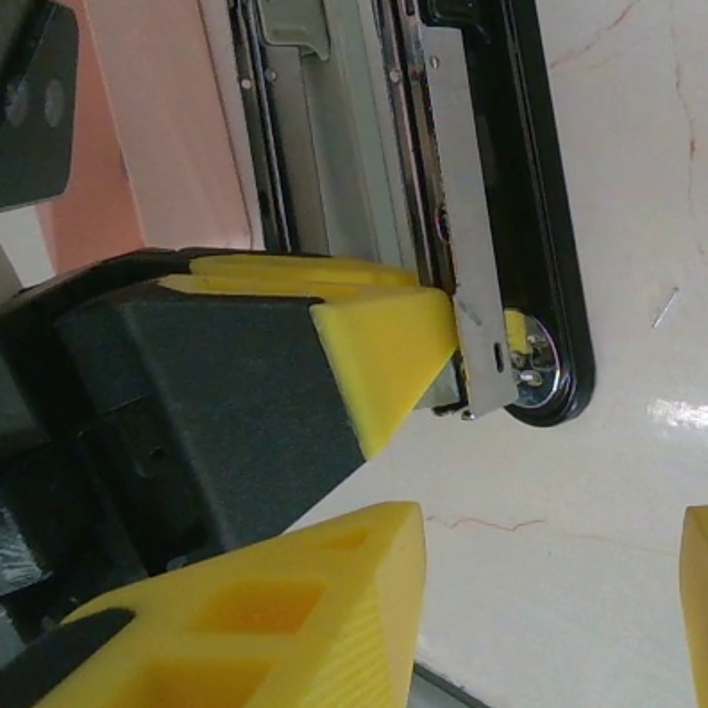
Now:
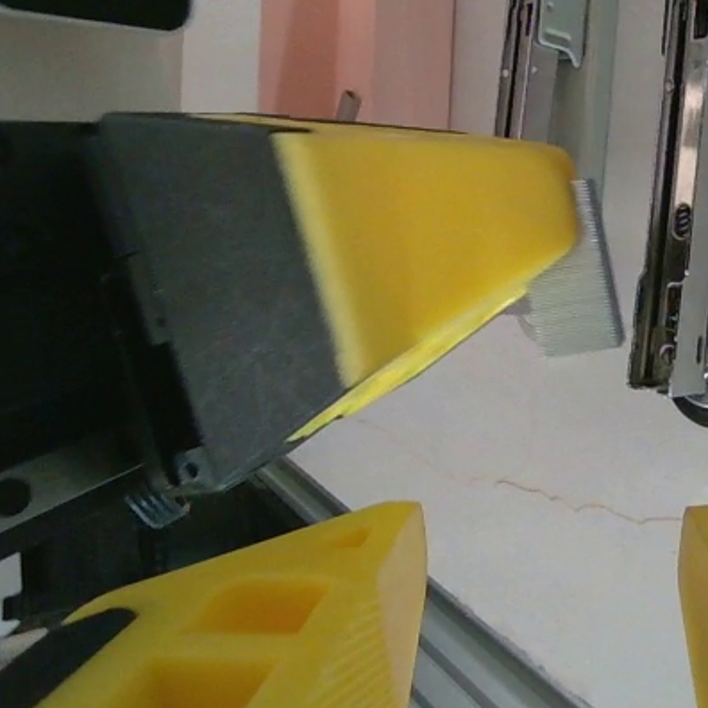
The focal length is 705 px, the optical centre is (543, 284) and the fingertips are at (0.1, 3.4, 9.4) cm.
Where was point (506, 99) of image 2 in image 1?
[256, 111]
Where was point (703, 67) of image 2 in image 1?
[421, 48]
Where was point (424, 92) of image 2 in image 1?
[192, 121]
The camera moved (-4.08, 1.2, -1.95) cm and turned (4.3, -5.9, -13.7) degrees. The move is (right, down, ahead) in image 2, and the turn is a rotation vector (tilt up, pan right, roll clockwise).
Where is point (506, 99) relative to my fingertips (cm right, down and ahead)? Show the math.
Same point in image 1: (256, 111)
Lens distortion: small
With the camera's turn undone = (256, 111) rotated by (-4.3, 5.9, 13.7) degrees = (381, 119)
Shift in x = 381 − 506 = -125 px
Pixels from centre = 381 − 543 = -162 px
Depth = (focal length × move right − pixels from centre × move ahead) / shift = (705 × (-4.08) − (-162) × (-1.95)) / (-125) = (-2876.4 − 315.9) / (-125) = -3192.3 / (-125) = 25.5 cm
Right of the camera = (x − centre x) × depth / focal length = (506 − 543) × 25.5 / 705 = -1.3 cm
Down from the camera = (y − centre y) × depth / focal length = (99 − 284) × 25.5 / 705 = -6.7 cm
Offset = (right, down, depth) − fingertips = (-1.3, -6.7, 25.5) − (0.1, 3.4, 9.4) = (-1.4, -10.1, 16.1) cm
Would the fingertips close on that exact spot? no
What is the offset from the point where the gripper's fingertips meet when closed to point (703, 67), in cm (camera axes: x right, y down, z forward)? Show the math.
Same point in image 1: (421, 48)
Lens distortion: small
With the camera's turn undone = (421, 48) rotated by (-4.3, 5.9, 13.7) degrees = (547, 94)
Shift in x = 547 − 703 = -156 px
Pixels from centre = 547 − 543 = 4 px
Depth = (focal length × move right − pixels from centre × move ahead) / shift = (705 × (-4.08) − 4 × (-1.95)) / (-156) = (-2876.4 − (-7.8)) / (-156) = -2868.6 / (-156) = 18.4 cm
Right of the camera = (x − centre x) × depth / focal length = (703 − 543) × 18.4 / 705 = 4.2 cm
Down from the camera = (y − centre y) × depth / focal length = (67 − 284) × 18.4 / 705 = -5.7 cm
Offset = (right, down, depth) − fingertips = (4.2, -5.7, 18.4) − (0.1, 3.4, 9.4) = (4.1, -9.1, 9.0) cm
Would the fingertips close on that exact spot? no
